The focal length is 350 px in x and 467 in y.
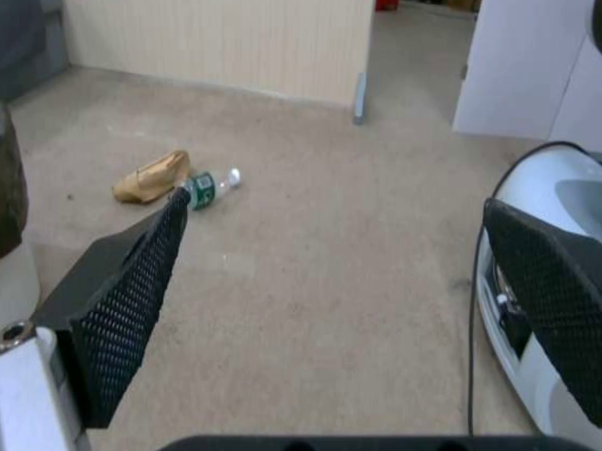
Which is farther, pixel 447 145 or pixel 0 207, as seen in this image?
pixel 447 145

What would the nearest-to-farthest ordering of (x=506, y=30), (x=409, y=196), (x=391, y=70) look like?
(x=409, y=196)
(x=506, y=30)
(x=391, y=70)

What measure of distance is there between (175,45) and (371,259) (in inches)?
42.70

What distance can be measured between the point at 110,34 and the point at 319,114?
0.87 meters

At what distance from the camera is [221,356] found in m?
0.60

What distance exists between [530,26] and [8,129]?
57.54 inches

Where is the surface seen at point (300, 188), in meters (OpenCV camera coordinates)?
(0.001, -0.077, 0.984)

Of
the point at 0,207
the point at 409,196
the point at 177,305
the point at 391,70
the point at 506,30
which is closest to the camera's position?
the point at 0,207

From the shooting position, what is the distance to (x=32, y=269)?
62.1cm

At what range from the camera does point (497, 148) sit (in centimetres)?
128.2

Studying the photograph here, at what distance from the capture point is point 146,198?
2.840ft

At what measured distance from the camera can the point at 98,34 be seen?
1.42 m

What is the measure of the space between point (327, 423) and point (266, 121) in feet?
3.00

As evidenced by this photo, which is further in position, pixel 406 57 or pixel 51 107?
pixel 406 57

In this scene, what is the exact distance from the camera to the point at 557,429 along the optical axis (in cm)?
48.2

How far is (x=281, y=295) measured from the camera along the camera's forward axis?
70.5 centimetres

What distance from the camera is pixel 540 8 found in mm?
1159

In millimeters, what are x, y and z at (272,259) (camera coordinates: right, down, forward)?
(-62, 56, 774)

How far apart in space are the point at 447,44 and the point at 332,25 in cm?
151.4

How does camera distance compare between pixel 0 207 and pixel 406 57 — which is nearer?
pixel 0 207

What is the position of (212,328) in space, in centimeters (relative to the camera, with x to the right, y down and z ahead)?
(-15.8, 13.9, 63.9)

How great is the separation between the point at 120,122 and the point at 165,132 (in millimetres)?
164

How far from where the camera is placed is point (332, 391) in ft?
1.86
